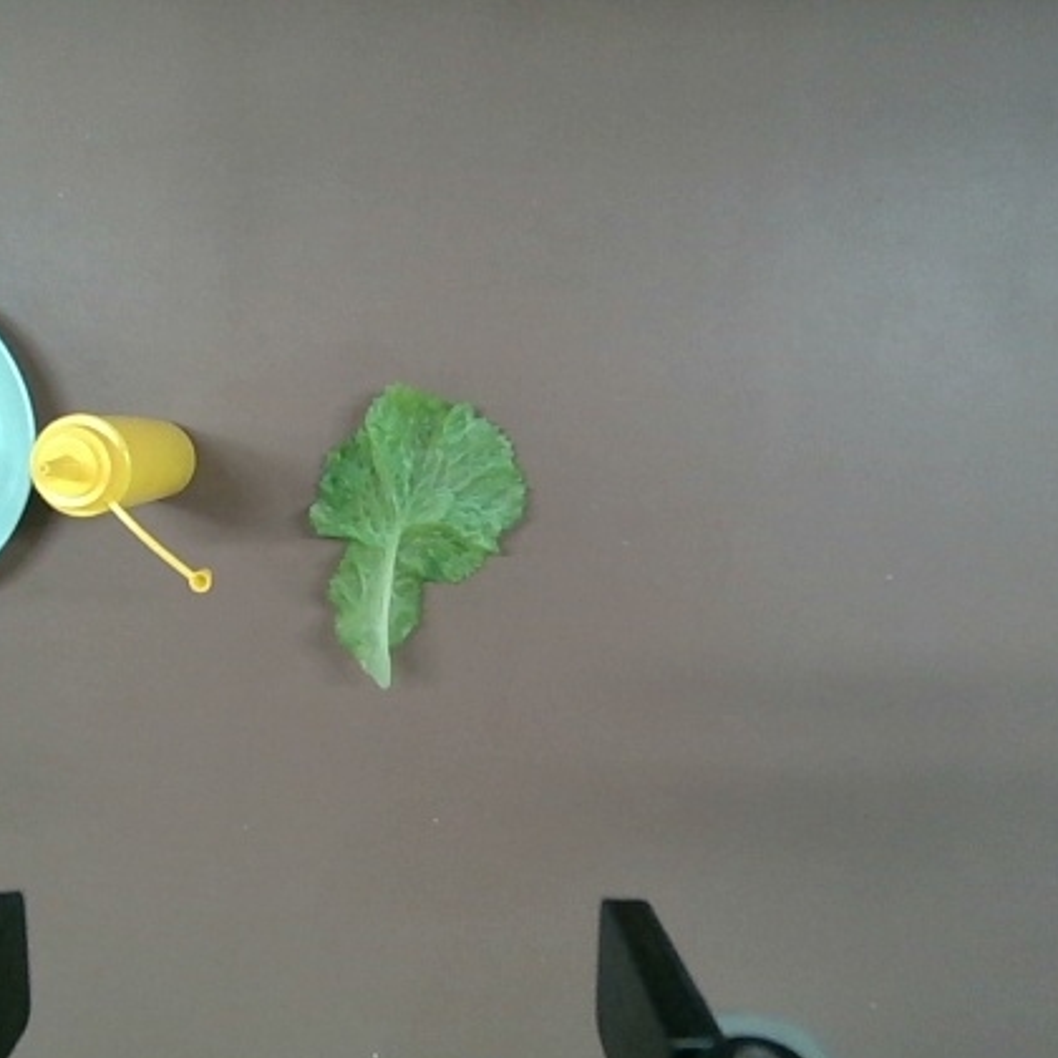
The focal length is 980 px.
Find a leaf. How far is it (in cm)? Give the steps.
Location: (421, 492)
Edge pixels: (333, 602), (480, 417)
Apparent span = sqrt((480 - 333)^2 + (602 - 417)^2) = 236 px
Real span: about 14.0 cm
Distance = focal length * real span / apparent span = 980 * 14.0 / 236 = 58.1 cm
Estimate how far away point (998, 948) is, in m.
0.618
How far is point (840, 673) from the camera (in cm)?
59.6
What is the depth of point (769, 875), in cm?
61.6
